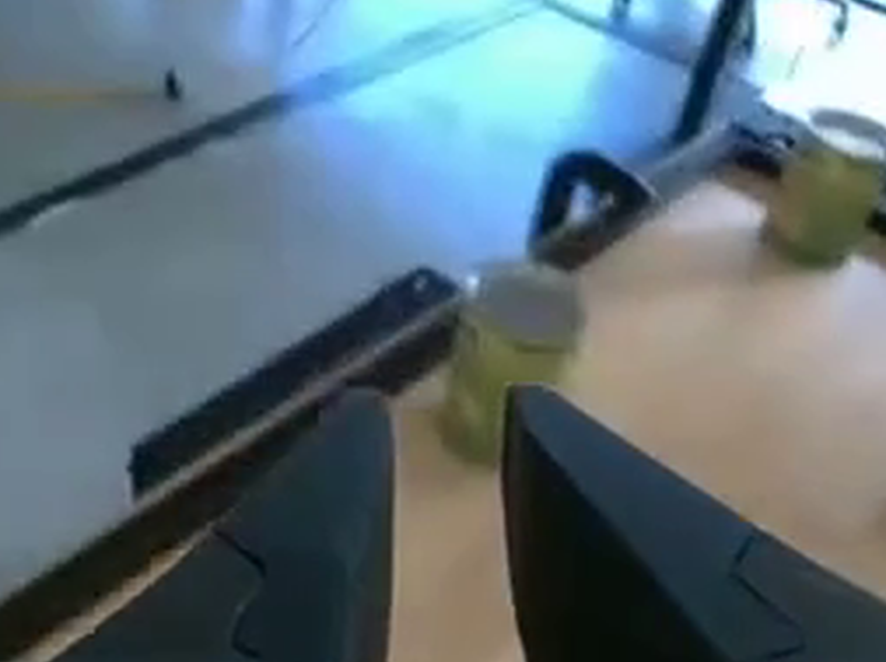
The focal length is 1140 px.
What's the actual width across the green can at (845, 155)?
It's about 6.7 cm across.
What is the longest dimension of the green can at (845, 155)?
It's 11.2 cm long.
